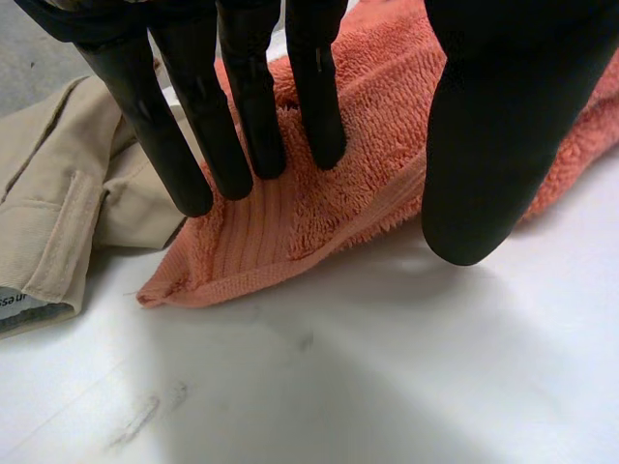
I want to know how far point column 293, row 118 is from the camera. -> Around 5.2 inches
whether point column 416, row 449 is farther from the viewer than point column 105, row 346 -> No
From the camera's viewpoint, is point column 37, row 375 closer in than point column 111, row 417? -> No
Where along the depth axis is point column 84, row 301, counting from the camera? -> Around 6.7 inches
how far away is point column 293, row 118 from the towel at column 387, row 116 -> Around 1.3 inches
